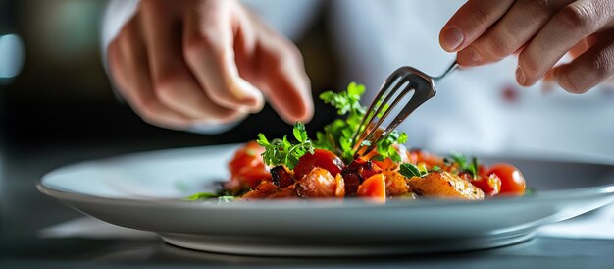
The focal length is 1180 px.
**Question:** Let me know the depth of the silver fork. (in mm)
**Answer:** 646 mm.

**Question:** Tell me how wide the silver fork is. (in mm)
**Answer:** 21 mm.

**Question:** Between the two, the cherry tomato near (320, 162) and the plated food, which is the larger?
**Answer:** The plated food.

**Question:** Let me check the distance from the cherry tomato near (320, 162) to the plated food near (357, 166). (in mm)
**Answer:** 19 mm.

